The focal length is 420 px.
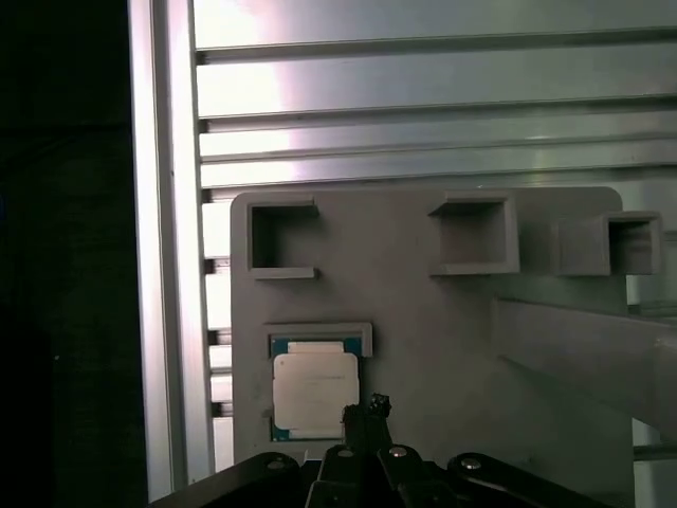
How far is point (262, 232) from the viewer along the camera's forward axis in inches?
8.36

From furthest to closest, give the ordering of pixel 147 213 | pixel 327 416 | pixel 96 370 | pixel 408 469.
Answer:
pixel 96 370 > pixel 147 213 > pixel 327 416 > pixel 408 469

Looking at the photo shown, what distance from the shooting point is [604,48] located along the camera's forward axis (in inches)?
9.43

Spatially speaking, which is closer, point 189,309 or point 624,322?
point 624,322

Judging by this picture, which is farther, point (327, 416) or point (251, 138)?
point (251, 138)

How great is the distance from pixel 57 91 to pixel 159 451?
1166mm

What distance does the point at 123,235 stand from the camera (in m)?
1.065

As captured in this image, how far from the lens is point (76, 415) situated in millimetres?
1055

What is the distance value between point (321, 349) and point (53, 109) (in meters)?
1.193

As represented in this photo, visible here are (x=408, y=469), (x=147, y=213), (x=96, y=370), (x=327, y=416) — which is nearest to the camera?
(x=408, y=469)

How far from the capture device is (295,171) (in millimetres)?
237

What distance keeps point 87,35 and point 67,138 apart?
269 mm

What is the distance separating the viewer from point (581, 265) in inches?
8.14

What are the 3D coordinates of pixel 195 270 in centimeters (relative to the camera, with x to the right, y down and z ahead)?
(-8.0, 0.6, 23.5)

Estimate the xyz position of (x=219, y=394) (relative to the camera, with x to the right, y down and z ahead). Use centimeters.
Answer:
(-6.5, 7.5, 23.3)

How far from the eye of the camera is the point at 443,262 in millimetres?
229

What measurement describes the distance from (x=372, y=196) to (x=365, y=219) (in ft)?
0.044

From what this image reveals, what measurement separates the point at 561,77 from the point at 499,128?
46 mm

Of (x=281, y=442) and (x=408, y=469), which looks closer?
(x=408, y=469)

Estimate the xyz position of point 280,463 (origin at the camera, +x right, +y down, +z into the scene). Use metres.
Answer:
(-0.014, 0.052, 0.107)

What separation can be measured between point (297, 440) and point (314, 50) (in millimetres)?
215

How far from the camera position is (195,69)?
9.40 inches

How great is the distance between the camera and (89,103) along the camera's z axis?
1061 mm
